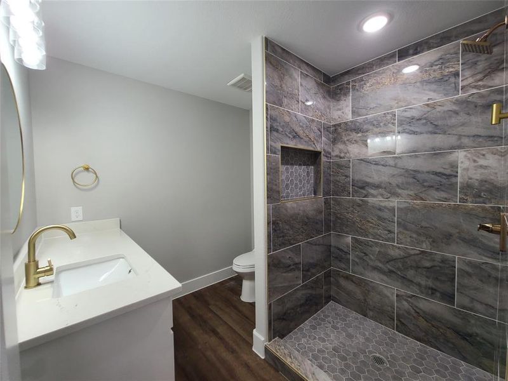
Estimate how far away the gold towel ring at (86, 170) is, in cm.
178.1
